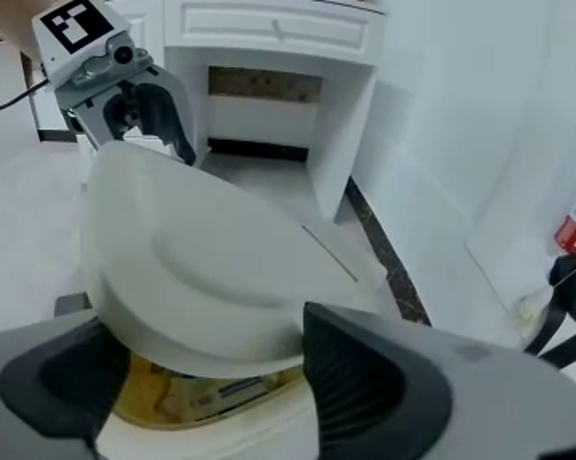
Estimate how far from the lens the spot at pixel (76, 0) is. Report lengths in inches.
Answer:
4.0
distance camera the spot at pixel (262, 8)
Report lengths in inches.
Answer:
18.5
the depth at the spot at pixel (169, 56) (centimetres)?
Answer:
53.0
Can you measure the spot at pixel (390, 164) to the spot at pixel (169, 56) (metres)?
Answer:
0.824
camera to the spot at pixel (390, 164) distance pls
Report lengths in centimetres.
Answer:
86.4
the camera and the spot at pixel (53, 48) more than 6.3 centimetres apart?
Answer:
yes
